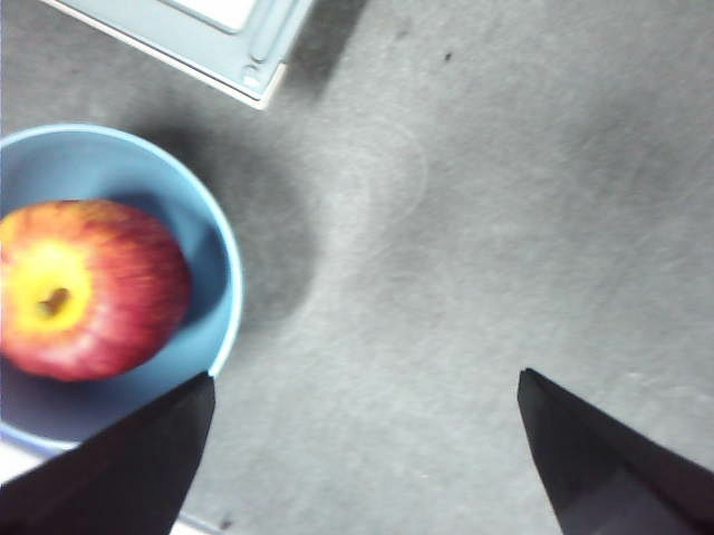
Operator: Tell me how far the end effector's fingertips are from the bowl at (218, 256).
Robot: approx. 0.133 m
